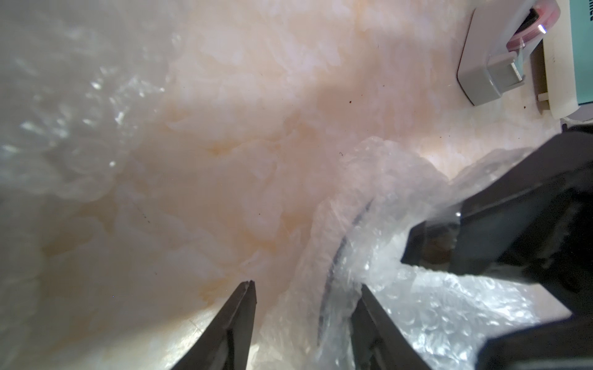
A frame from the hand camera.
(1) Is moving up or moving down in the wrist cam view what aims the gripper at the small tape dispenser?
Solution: Up
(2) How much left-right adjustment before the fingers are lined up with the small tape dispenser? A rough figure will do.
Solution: Right 8 in
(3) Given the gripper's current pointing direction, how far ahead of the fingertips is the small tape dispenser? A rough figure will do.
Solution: About 7 in
